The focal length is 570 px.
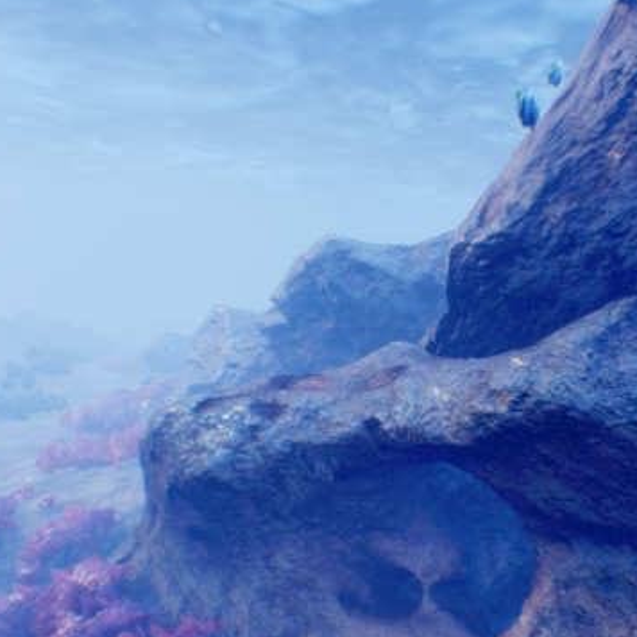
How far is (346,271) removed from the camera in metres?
10.9

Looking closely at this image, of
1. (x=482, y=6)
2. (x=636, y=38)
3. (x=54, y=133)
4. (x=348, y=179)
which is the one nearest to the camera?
(x=636, y=38)

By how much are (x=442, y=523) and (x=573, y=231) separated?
4.09 metres

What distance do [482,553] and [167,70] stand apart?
2487 cm

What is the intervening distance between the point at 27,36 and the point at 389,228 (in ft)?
173

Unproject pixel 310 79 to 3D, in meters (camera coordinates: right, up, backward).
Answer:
(-0.08, 9.61, -25.15)

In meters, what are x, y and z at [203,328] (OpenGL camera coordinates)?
(-3.32, -0.42, -18.08)

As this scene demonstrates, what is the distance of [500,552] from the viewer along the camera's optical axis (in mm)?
6747

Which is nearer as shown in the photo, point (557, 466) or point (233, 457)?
point (557, 466)

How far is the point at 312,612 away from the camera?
641 cm

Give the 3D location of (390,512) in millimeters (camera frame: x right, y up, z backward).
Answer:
(952, -2529, -7116)

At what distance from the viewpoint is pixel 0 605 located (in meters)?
7.96

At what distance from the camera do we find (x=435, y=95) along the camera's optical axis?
2501 centimetres

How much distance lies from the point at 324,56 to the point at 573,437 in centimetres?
2082

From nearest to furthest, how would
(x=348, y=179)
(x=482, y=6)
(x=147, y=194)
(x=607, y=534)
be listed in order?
1. (x=607, y=534)
2. (x=482, y=6)
3. (x=348, y=179)
4. (x=147, y=194)

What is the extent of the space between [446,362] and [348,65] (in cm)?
1921

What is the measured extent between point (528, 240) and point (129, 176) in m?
52.9

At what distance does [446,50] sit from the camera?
2057cm

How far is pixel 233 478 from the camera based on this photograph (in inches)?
262

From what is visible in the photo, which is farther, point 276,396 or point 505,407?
point 276,396

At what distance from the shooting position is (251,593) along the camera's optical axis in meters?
6.73

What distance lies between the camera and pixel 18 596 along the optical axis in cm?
817

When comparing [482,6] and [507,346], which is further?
[482,6]
